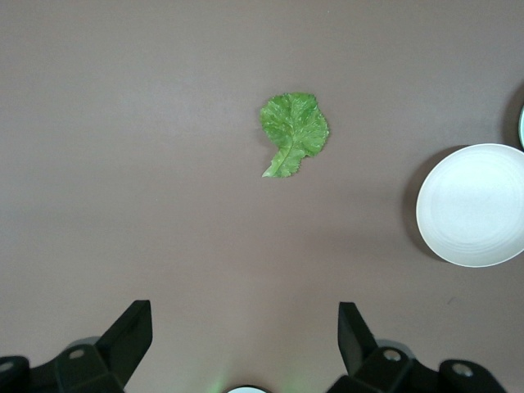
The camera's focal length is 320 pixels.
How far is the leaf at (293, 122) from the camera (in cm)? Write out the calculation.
Real span ≈ 14.1 cm
Edge pixels: (292, 93), (297, 170)
Span in pixels = √((297 - 292)² + (170 - 93)²) = 77 px
Distance = focal length × real span / span in pixels = 320 × 14.1 / 77 = 58.6 cm
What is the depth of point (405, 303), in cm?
63.6
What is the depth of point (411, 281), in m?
0.63
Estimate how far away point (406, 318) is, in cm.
64.2
